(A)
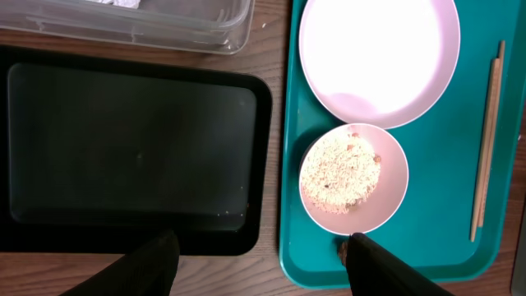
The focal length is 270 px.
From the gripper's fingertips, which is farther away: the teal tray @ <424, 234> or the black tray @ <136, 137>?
The teal tray
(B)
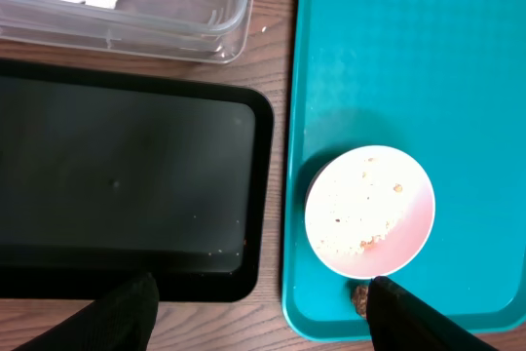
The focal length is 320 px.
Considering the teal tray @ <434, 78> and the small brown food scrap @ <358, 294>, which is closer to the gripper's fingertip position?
The small brown food scrap
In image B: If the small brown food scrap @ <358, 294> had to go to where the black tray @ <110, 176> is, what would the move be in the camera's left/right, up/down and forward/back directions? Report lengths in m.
0.234 metres left, 0.119 metres up, 0.036 metres back
